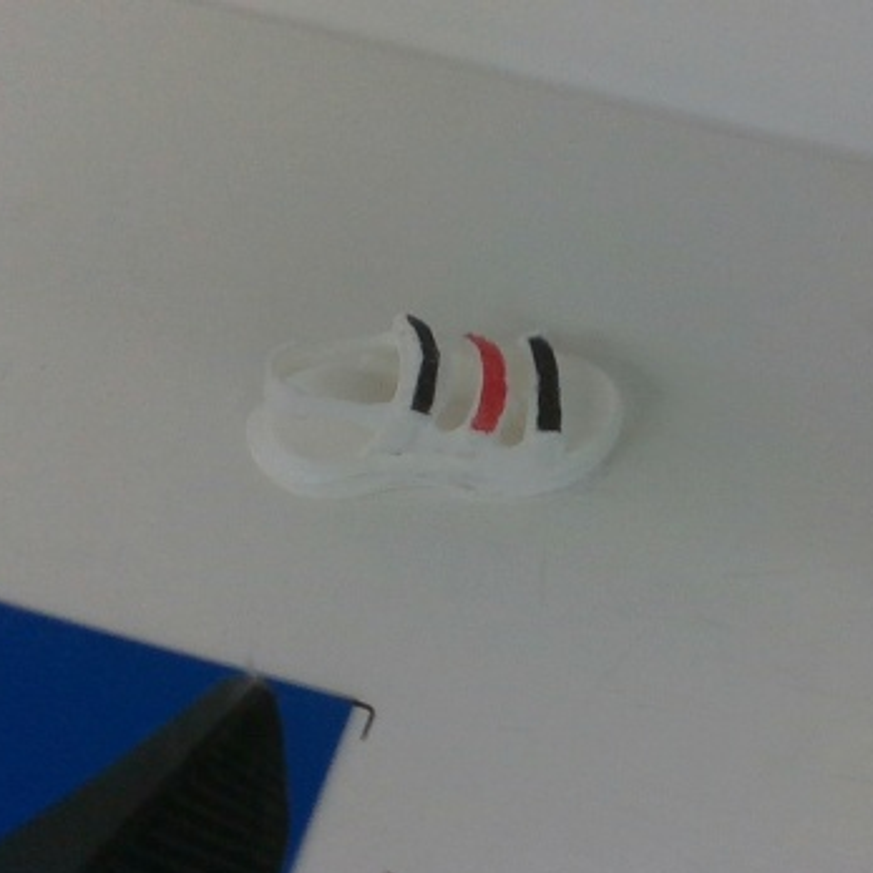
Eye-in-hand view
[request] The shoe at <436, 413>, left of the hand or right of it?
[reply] Left.
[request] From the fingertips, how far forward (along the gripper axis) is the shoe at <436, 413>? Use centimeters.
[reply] 26.8 centimeters.
